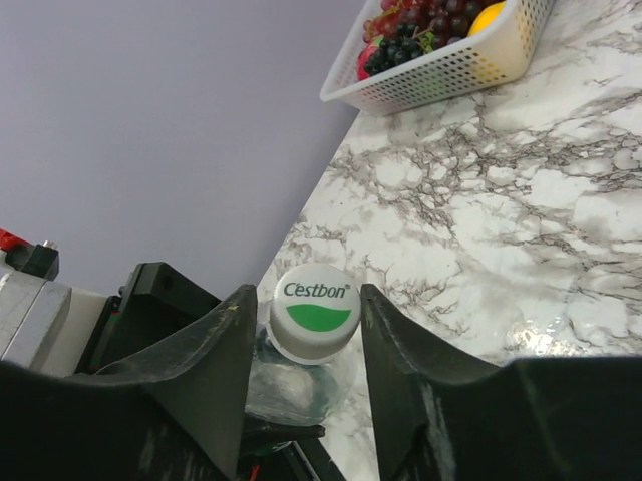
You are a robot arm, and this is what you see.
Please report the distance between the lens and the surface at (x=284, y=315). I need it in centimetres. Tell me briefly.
The surface at (x=284, y=315) lies at roughly 13.4 cm from the camera.
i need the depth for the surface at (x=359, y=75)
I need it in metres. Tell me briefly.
The surface at (x=359, y=75) is at a depth of 0.617 m.
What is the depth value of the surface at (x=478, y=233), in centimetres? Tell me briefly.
In camera coordinates, the surface at (x=478, y=233) has a depth of 42.0 cm.
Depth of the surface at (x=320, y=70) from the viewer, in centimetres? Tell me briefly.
In camera coordinates, the surface at (x=320, y=70) has a depth of 74.6 cm.
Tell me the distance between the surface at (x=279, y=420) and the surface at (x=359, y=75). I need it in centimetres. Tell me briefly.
Taking depth into account, the surface at (x=279, y=420) and the surface at (x=359, y=75) are 54.8 cm apart.
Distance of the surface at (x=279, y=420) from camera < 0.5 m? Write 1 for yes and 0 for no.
1
